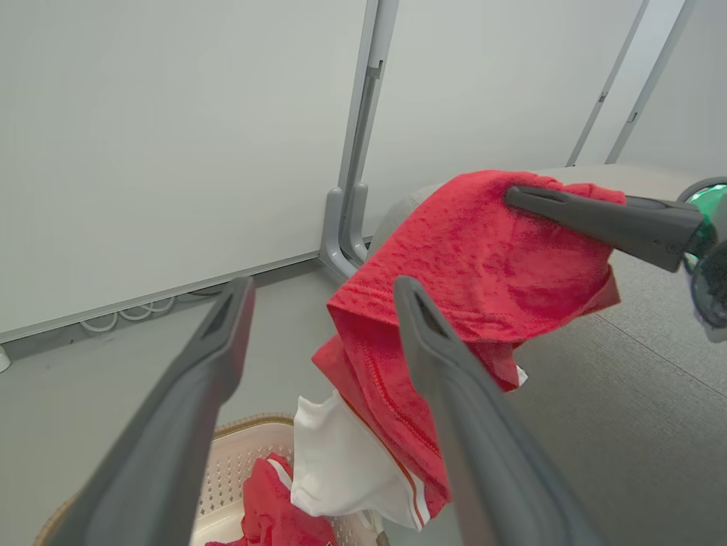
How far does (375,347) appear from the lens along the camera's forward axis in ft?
0.731

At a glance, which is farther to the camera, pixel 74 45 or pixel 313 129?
pixel 313 129

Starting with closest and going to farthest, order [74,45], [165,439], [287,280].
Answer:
[165,439]
[74,45]
[287,280]

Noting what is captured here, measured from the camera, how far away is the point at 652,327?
389 mm

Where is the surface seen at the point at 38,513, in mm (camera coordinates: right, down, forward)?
(-410, 305, 424)

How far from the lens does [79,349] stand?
0.633 metres

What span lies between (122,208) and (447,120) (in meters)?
0.765

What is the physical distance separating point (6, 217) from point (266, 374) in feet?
1.524

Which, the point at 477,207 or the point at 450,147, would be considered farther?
the point at 450,147

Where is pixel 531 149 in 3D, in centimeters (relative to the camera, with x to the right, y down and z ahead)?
(56.3, -41.8, 126.5)

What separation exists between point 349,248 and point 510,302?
0.774 m

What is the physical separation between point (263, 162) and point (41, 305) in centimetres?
44.3

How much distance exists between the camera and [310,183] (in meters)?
0.774

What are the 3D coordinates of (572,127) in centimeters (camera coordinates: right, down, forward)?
(75.0, -52.5, 134.9)

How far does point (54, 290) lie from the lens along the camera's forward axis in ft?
1.814

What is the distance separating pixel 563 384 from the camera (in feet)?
1.385

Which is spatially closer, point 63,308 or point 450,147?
point 63,308

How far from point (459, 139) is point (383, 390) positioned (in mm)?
936

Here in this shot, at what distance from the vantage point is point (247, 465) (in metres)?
0.451

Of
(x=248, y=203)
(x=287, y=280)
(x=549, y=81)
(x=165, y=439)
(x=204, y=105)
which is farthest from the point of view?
(x=549, y=81)

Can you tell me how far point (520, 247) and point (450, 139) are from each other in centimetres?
87.6

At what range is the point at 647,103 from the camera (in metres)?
1.278

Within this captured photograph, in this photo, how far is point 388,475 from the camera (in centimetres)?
28.2
